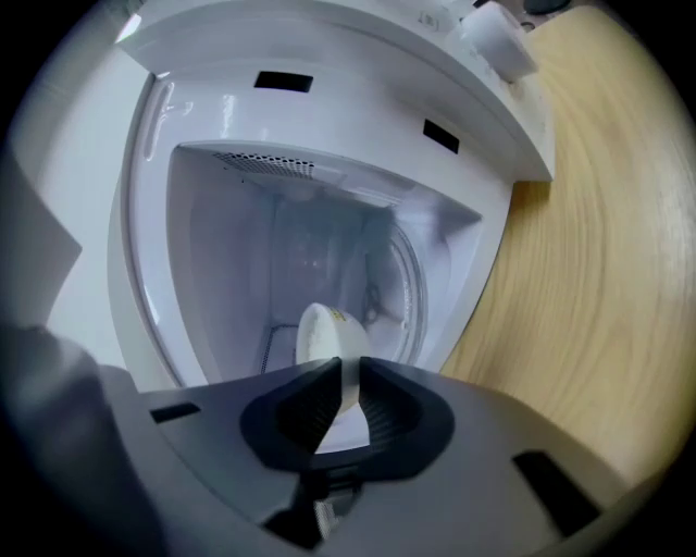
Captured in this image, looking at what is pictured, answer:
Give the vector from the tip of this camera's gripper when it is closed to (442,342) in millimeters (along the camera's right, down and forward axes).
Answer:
(92, 7, 27)

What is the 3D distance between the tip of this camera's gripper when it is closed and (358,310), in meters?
0.192

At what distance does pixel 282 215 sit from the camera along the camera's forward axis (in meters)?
0.298

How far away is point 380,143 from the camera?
0.063 metres

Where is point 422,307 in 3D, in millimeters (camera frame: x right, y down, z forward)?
(71, 29, 150)

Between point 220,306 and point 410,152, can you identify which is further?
point 220,306

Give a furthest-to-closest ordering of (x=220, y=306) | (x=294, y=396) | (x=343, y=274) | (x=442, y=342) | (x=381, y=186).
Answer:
(x=343, y=274)
(x=220, y=306)
(x=442, y=342)
(x=381, y=186)
(x=294, y=396)

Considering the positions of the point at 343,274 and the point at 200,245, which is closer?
the point at 200,245

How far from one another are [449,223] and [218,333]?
10.36 inches

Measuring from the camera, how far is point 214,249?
0.140 meters

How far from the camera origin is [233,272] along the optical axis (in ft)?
0.613

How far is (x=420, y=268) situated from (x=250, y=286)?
0.834 ft

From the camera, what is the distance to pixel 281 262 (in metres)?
0.335

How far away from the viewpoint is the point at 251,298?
25.9 cm

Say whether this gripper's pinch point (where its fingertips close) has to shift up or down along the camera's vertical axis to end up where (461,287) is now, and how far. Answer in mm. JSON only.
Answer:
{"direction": "up", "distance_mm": 45}

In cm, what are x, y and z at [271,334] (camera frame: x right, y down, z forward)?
(-17.7, 13.0, 34.1)

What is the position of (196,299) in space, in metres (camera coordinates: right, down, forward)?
(-0.139, 0.021, 0.117)

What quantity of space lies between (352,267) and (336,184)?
24.1 cm

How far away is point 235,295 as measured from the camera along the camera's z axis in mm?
199

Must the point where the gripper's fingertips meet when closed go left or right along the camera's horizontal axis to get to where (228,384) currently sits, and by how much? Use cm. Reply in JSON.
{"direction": "left", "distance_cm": 4.4}

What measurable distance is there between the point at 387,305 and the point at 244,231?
0.217 metres

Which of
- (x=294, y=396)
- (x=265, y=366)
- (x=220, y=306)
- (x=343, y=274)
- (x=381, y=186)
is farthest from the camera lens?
(x=343, y=274)

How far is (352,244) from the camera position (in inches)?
14.07

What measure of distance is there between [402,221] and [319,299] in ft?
0.915

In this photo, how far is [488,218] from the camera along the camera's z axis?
0.306 ft

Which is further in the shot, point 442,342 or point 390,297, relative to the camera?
point 390,297

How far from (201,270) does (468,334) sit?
0.265 meters
